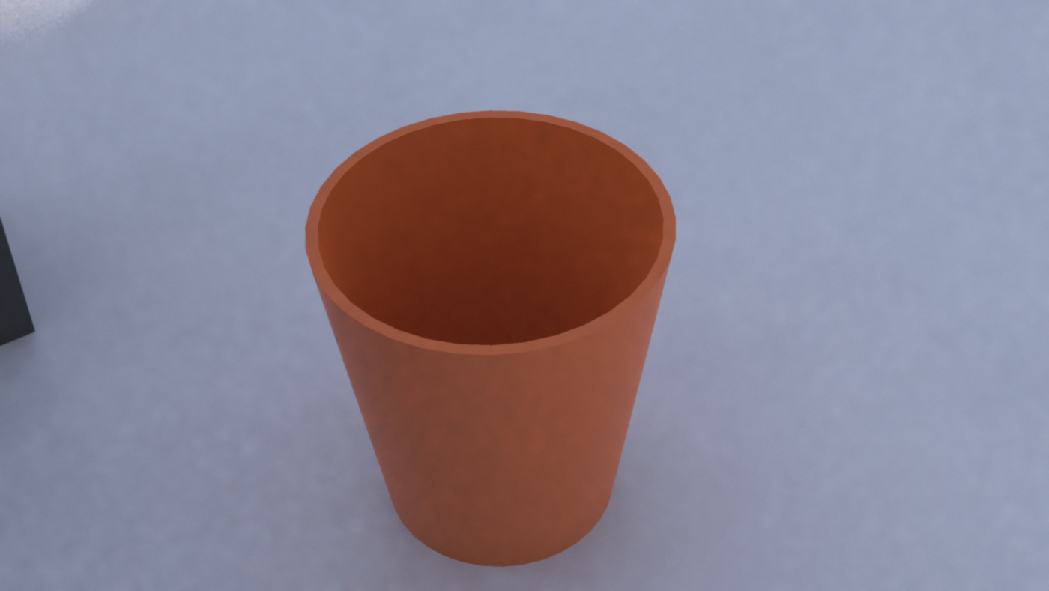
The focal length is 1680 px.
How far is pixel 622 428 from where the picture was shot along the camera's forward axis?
423 mm

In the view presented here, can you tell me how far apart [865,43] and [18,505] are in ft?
1.106

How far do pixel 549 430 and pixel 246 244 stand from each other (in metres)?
0.176

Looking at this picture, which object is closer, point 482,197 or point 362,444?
point 482,197

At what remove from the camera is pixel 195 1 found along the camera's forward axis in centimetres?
63.7

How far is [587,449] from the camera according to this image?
41.1cm

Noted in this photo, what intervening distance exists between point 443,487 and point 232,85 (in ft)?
0.774

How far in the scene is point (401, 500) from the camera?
437mm

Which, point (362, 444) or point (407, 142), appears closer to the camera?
point (407, 142)

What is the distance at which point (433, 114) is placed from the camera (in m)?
0.583

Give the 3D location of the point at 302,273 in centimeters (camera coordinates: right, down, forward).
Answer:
(-6.9, -0.7, 52.5)

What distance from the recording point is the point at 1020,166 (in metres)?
0.557

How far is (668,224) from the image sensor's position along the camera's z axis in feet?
1.305

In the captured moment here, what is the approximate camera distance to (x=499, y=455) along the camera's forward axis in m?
0.399

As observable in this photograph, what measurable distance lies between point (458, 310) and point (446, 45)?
0.180 metres

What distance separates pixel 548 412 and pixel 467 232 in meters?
0.077

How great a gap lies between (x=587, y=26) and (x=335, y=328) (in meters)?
0.258

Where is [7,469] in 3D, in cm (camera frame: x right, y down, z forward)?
(-14.4, 4.9, 46.8)

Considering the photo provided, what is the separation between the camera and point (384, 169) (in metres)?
0.425

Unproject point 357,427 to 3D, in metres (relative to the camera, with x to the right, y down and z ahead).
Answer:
(-0.048, 0.038, 0.477)
